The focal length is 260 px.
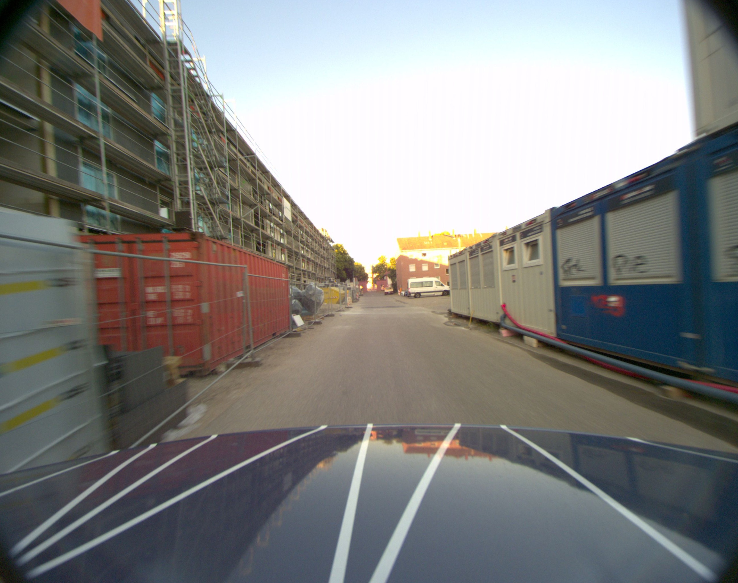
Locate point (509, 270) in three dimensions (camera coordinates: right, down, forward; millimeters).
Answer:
(3934, -670, 7336)

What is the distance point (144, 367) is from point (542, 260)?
7155mm

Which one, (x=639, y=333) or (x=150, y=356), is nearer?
(x=639, y=333)

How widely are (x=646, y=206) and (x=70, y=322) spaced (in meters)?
6.53

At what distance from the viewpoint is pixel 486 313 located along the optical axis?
896 cm

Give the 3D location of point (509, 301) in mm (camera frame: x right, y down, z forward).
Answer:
(3951, 212, 7352)

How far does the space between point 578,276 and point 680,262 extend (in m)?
1.63

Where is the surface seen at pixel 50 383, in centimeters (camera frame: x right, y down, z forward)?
(-233, 65, 188)

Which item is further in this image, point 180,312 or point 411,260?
point 411,260

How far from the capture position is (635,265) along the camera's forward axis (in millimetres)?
3849

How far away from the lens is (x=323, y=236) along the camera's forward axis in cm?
5179

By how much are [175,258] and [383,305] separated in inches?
820

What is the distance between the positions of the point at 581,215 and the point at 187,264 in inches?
283

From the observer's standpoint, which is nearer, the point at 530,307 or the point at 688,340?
the point at 688,340

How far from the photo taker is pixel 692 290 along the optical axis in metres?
3.18

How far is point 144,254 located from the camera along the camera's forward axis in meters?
4.54

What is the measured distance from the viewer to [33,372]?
1793mm

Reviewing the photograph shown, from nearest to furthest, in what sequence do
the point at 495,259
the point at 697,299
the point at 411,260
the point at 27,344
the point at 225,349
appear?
the point at 27,344, the point at 697,299, the point at 225,349, the point at 495,259, the point at 411,260

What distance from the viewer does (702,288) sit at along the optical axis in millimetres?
3055

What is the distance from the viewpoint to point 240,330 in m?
5.32

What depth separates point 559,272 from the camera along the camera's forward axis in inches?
211

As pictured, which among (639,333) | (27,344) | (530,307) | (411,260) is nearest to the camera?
(27,344)

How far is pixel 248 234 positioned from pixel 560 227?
21781 mm
